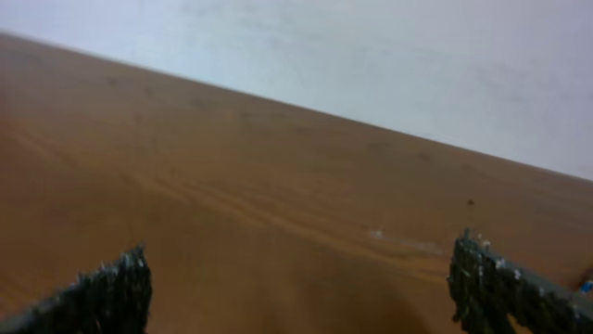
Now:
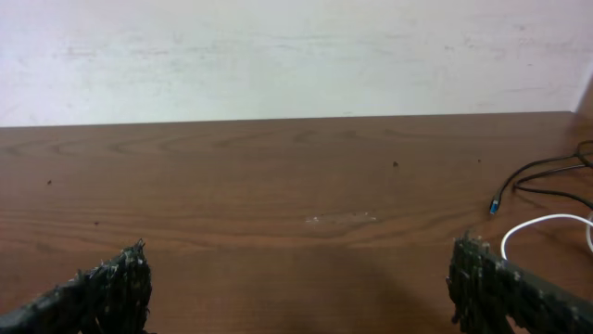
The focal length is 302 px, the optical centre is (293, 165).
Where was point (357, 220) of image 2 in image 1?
[421, 248]
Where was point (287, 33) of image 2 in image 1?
[395, 40]
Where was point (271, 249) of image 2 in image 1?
[329, 248]
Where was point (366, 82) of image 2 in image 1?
[460, 109]
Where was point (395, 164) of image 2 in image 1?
[470, 203]
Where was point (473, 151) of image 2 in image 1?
[563, 217]
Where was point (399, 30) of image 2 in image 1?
[517, 65]
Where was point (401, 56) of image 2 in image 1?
[509, 93]
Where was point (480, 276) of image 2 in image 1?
on the gripper
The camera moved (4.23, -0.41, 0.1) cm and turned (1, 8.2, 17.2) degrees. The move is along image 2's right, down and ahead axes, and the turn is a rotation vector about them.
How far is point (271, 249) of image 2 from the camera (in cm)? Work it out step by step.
Same point in image 1: (329, 248)
Lens distortion: small
Without the rotation = (329, 248) rotated by (-1, -8.2, -17.2) degrees = (310, 245)
Parallax in x = 310 - 271 = 39 px
Pixels from centre = 310 - 293 = 17 px
Depth = (focal length * move right - pixels from centre * move ahead) / parallax = (302 * 4.23 - 17 * 0.1) / 39 = (1277.46 - 1.7) / 39 = 1275.76 / 39 = 32.7 cm
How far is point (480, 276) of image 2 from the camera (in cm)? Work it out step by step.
Same point in image 1: it moves with the camera, so can't triangulate
Estimated depth ≈ 7.7 cm
